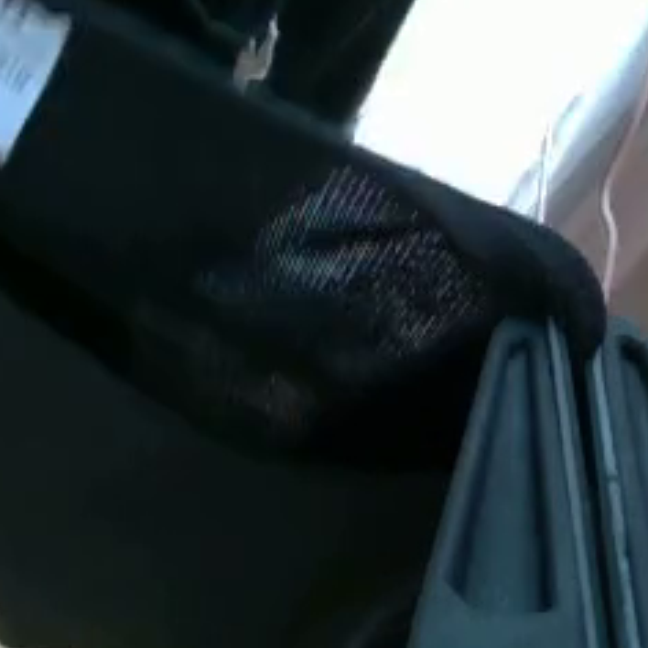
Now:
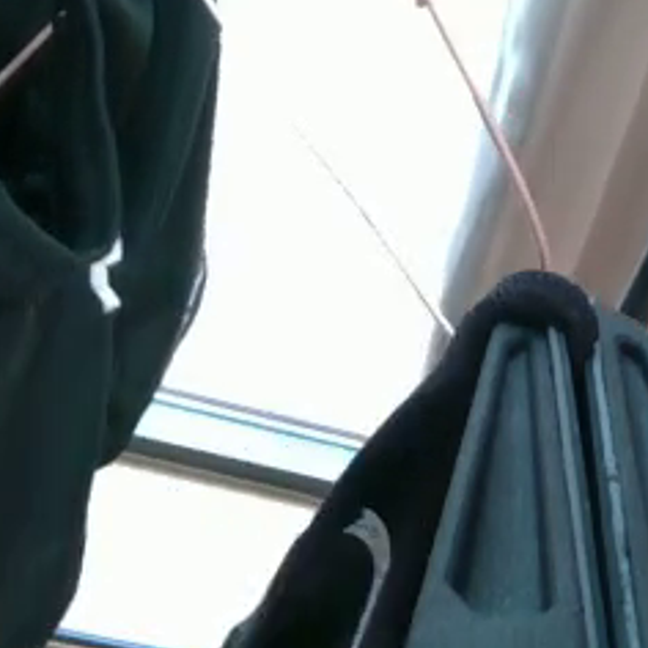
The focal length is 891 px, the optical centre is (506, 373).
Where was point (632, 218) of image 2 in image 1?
out of view
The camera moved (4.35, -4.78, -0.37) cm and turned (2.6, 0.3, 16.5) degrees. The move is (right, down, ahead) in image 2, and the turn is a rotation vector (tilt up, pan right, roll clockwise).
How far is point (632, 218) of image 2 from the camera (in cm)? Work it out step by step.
Same point in image 1: out of view, so can't triangulate
Depth ≈ 68.4 cm
